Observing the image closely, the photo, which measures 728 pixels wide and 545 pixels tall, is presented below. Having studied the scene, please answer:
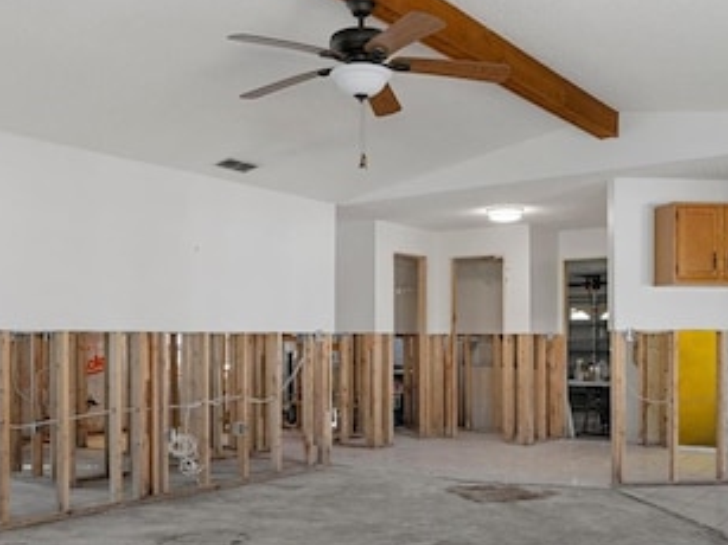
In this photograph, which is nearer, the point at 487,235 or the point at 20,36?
the point at 20,36

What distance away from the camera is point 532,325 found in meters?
10.9

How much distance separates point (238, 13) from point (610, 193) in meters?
4.21

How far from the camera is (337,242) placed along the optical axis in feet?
35.0

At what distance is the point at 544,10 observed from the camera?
4810 mm

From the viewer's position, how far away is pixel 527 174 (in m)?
7.71

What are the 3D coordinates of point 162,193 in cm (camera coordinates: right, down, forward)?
(-179, -69, 717)

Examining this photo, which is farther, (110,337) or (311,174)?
(311,174)

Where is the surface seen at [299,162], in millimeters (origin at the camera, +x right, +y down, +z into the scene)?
(-599, -1010, 7566)

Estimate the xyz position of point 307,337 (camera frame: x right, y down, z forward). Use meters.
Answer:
(-0.63, 0.73, 8.66)

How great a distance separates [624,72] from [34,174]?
14.6 ft

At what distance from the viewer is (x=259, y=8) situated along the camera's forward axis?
4699 millimetres

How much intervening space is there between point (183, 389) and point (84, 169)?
2143mm

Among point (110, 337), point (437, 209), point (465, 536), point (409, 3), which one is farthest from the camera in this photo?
point (437, 209)

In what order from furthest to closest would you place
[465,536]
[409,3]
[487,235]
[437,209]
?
[487,235]
[437,209]
[465,536]
[409,3]

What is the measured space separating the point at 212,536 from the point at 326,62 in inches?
129

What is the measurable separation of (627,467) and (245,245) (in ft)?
14.9

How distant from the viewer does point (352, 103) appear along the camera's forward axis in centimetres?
627

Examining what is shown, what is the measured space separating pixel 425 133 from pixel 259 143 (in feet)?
4.81

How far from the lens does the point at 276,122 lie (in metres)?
6.49

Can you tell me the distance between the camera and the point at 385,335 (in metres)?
10.3

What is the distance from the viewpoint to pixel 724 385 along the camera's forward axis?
7.28 meters

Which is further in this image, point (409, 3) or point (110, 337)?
point (110, 337)
